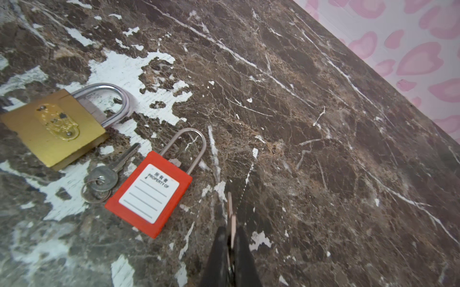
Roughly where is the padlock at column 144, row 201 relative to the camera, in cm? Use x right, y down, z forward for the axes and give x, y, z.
-5.8, 3.7, 11.0
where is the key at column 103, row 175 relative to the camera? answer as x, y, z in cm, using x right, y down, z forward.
-9.6, 2.3, 12.3
